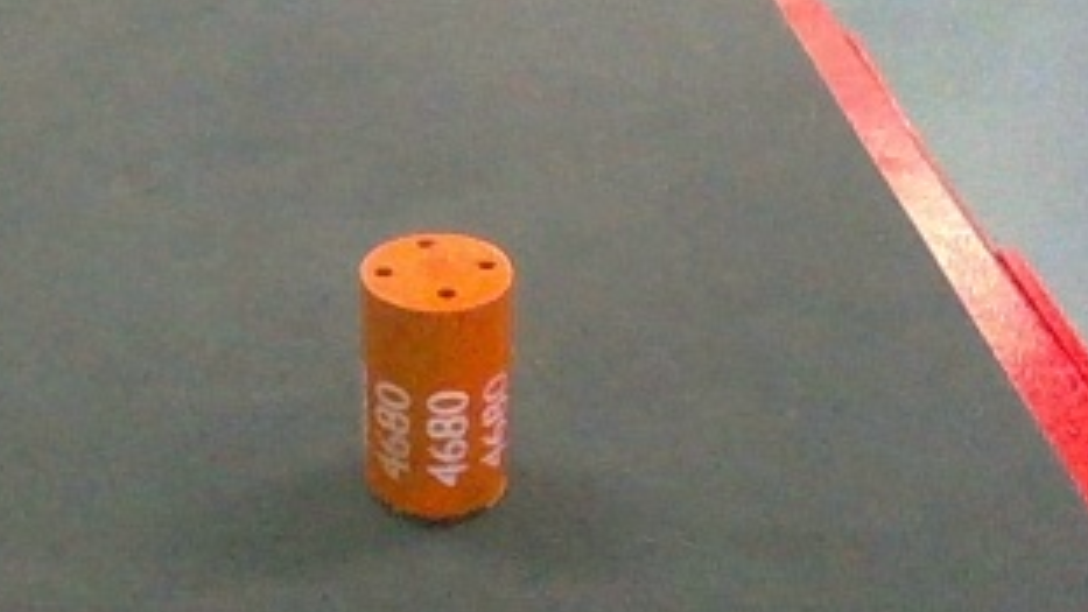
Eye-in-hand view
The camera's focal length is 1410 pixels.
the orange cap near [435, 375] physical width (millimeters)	44
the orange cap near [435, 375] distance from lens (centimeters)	41
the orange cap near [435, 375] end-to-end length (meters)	0.09
